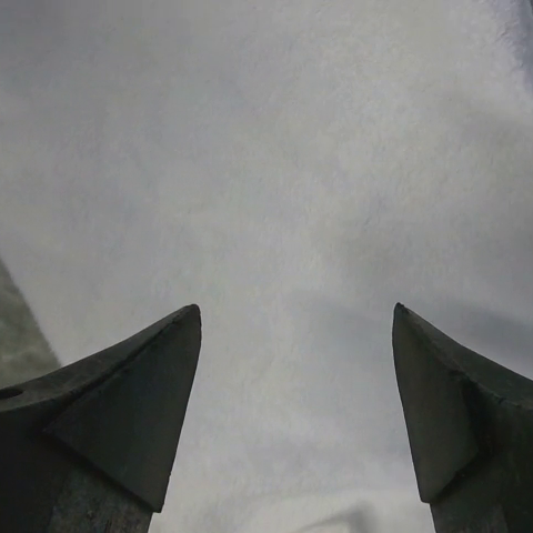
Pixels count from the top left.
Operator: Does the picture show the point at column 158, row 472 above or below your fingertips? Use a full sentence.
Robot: The point at column 158, row 472 appears below the fingertips in the picture.
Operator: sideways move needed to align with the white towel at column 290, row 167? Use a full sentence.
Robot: Measured sideways from the fingers, the position of the white towel is 0.005 metres to the left.
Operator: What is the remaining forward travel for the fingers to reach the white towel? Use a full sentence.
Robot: The remaining forward travel before the fingers are even with the white towel is 0.096 metres.
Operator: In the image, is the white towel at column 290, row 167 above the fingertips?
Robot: Yes.
